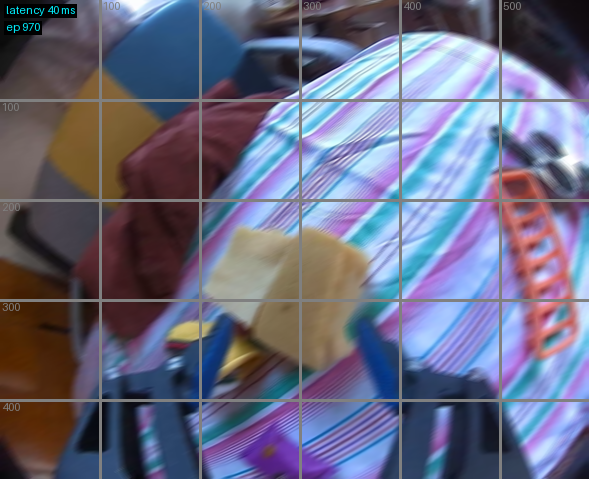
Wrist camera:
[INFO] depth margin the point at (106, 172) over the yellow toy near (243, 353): 358 millimeters.
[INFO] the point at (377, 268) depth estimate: 168 millimeters.
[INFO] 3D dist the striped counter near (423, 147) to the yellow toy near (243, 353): 245 millimeters.
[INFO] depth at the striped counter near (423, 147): 176 millimeters.
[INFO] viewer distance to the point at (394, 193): 178 millimeters.
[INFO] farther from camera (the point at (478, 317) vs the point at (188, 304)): The point at (188, 304).
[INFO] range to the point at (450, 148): 162 millimeters.
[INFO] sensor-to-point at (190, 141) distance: 219 millimeters.
